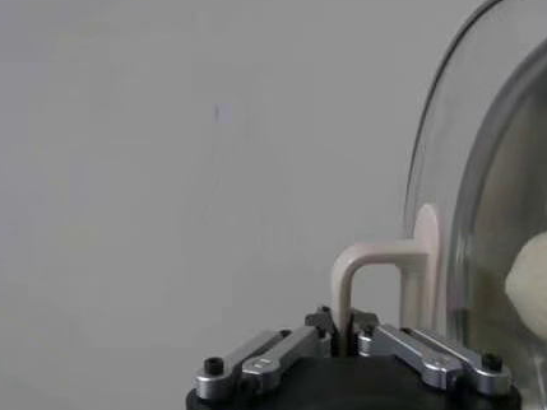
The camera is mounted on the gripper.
Input: Roughly how far is the point at <313, 161> from the point at <279, 162> in the actual scene (mm)? Roughly is fine. Reply in plain English.
Output: It's about 40 millimetres.
Input: Determine whether the point at <279, 162> is positioned at a distance of less than 200 millimetres from the camera.
Output: No
Input: depth of the point at <72, 354>
[mm] Roughly is fine. Reply in plain English.
Output: It's roughly 543 millimetres from the lens.
Input: Depth estimate for the point at <338, 26>, please. [mm] Roughly is fine. Reply in plain English.
Output: The depth is 490 millimetres.
Input: How far is the point at <346, 17> from where the picture was taken (mm)? Roughly is fine. Reply in plain English.
Output: 488 millimetres or so.
Input: From where this photo was taken, how far away is the point at <253, 130> (mm)? Roughly is fine. Reply in plain English.
Output: It's 507 millimetres away.
Input: What's the camera depth reading for the point at <313, 161> (mm)? Roughly is fine. Reply in plain English.
Output: Roughly 501 millimetres from the viewpoint.
Input: Depth estimate for the point at <49, 50>, please. [mm] Roughly is fine. Reply in plain English.
Output: Roughly 528 millimetres from the viewpoint.
